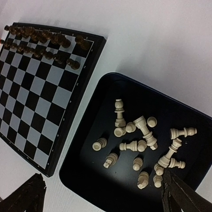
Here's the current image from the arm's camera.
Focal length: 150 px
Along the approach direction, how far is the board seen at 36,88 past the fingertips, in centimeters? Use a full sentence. The forward offset of the board seen at 36,88 from the gripper's fingertips along the approach axis is 20.6 cm.
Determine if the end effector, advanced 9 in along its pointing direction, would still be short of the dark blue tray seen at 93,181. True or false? false
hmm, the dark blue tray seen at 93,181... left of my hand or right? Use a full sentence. The dark blue tray seen at 93,181 lies to the gripper's left.
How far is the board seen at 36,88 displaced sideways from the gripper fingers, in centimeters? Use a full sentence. The lateral shift required before the jaws line up with the board seen at 36,88 is 12.9 cm to the left.
